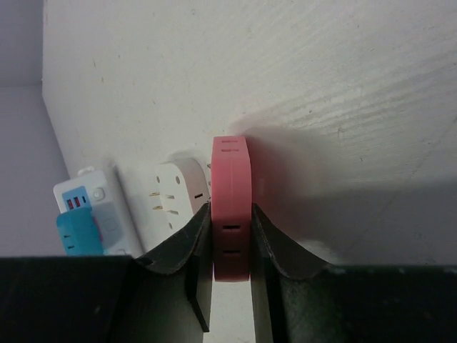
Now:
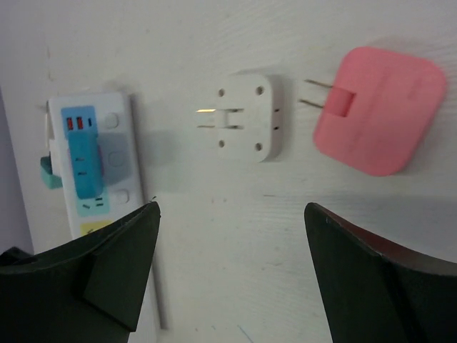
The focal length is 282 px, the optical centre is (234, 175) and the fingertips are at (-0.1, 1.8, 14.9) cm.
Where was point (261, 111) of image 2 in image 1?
[183, 199]
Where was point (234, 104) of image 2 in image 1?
[167, 191]
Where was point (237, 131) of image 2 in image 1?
[175, 215]
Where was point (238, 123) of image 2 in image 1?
[174, 209]
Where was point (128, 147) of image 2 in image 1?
[117, 213]
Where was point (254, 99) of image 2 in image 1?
[177, 188]
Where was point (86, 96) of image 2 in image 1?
[78, 178]
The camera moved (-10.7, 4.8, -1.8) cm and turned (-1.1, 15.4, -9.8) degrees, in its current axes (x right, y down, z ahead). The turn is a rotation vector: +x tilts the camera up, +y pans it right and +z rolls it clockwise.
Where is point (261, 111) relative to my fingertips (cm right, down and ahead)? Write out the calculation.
Match in image 1: (183, 199)
Lens distortion: small
With the camera's turn undone = (183, 199) rotated by (1.1, -15.4, 9.8) degrees = (96, 179)
Disparity in x = 96 - 261 = -165 px
Pixels from centre = 96 - 234 = -138 px
Depth = (focal length * move right - pixels from centre * move ahead) / disparity = (282 * (-10.7) - (-138) * (-1.8)) / (-165) = (-3017.4 - 248.4) / (-165) = -3265.8 / (-165) = 19.8 cm
Right of the camera = (x - centre x) * depth / focal length = (261 - 234) * 19.8 / 282 = 1.9 cm
Down from the camera = (y - centre y) * depth / focal length = (111 - 175) * 19.8 / 282 = -4.5 cm
Offset = (right, down, depth) - fingertips = (1.9, -4.5, 19.8) - (-0.1, 1.8, 14.9) = (2.0, -6.3, 4.9) cm
If I closed now, would that point be between the fingertips? no
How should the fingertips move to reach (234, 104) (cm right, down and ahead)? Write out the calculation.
Match in image 1: (167, 191)
Lens distortion: small
With the camera's turn undone = (167, 191) rotated by (1.1, -15.4, 9.8) degrees = (78, 167)
Disparity in x = 78 - 234 = -156 px
Pixels from centre = 78 - 234 = -156 px
Depth = (focal length * move right - pixels from centre * move ahead) / disparity = (282 * (-10.7) - (-156) * (-1.8)) / (-156) = (-3017.4 - 280.8) / (-156) = -3298.2 / (-156) = 21.1 cm
Right of the camera = (x - centre x) * depth / focal length = (234 - 234) * 21.1 / 282 = 0.0 cm
Down from the camera = (y - centre y) * depth / focal length = (104 - 175) * 21.1 / 282 = -5.3 cm
Offset = (right, down, depth) - fingertips = (0.0, -5.3, 21.1) - (-0.1, 1.8, 14.9) = (0.1, -7.1, 6.2) cm
If I closed now, would that point be between the fingertips? no
